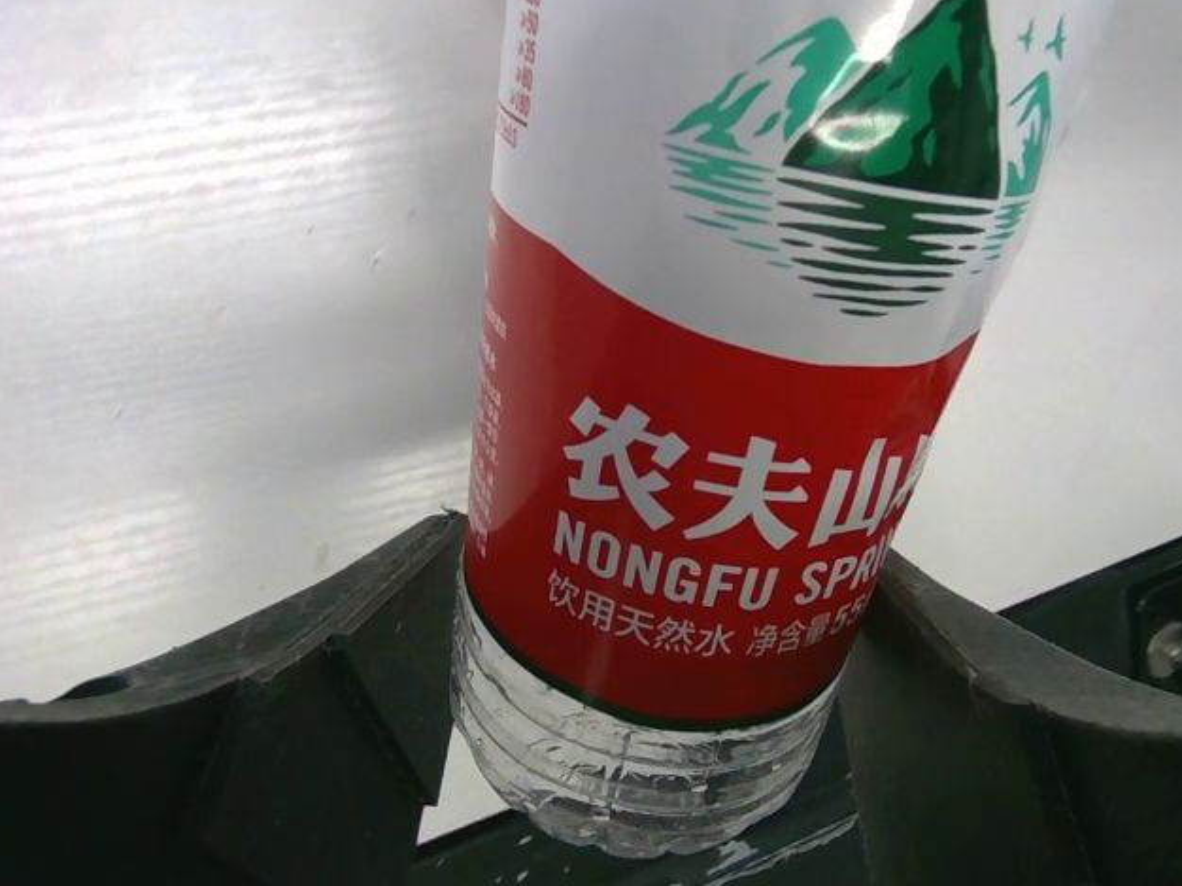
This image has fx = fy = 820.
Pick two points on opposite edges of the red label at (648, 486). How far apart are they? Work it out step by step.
Physical size ~ 5.0 cm
Edges: (477, 441), (885, 550)
Size in the image = sqrt((885 - 477)**2 + (550 - 441)**2) = 422 px
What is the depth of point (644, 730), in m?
0.100
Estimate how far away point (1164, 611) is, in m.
0.397
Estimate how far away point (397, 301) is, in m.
0.244
